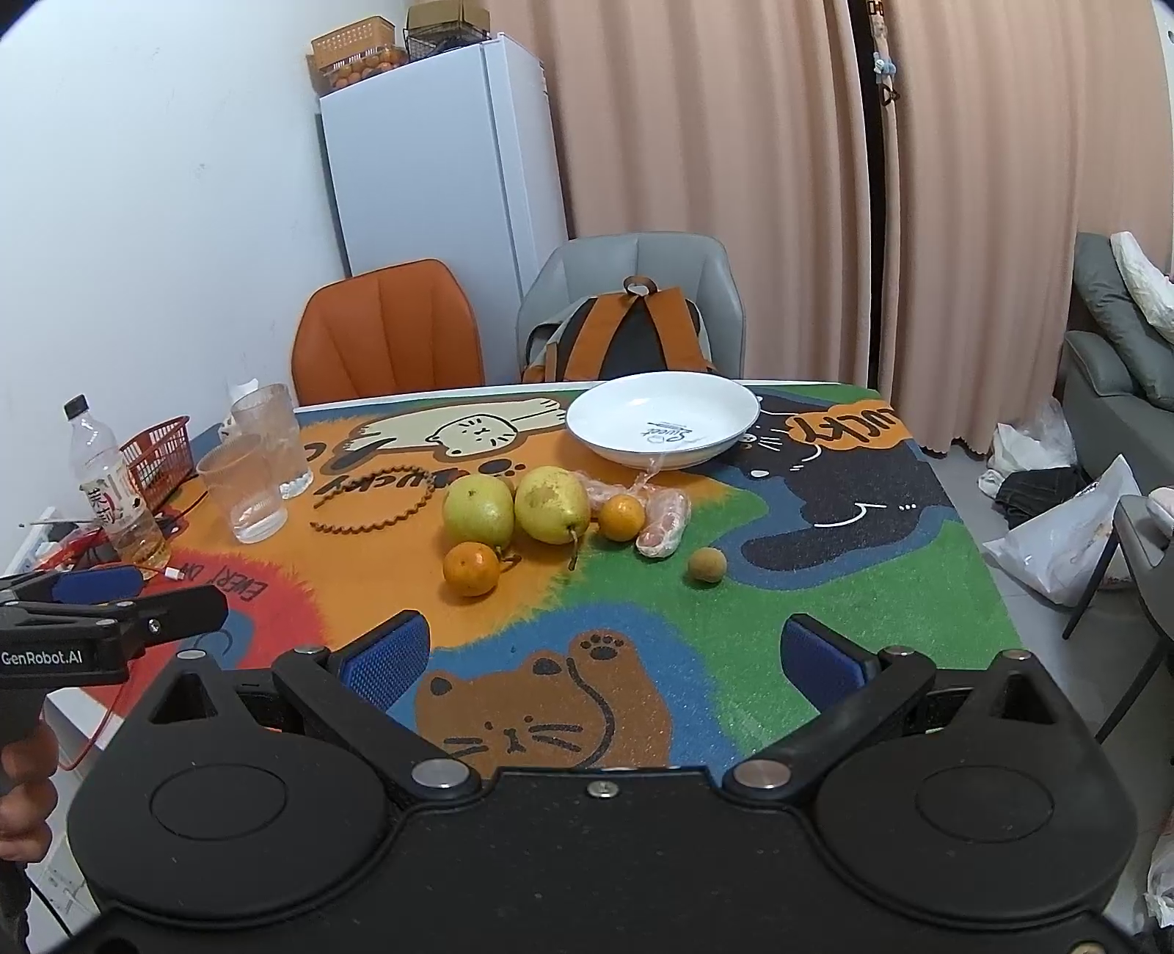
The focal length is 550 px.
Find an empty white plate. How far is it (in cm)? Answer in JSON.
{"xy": [661, 423], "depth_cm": 62.1}
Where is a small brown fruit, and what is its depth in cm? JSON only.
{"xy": [706, 566], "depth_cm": 39.2}
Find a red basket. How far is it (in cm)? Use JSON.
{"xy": [158, 452], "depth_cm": 65.6}
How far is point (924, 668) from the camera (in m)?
0.079
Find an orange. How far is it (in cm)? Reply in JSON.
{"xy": [472, 567], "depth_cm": 39.8}
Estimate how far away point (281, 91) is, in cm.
93.9
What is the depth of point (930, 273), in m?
1.452
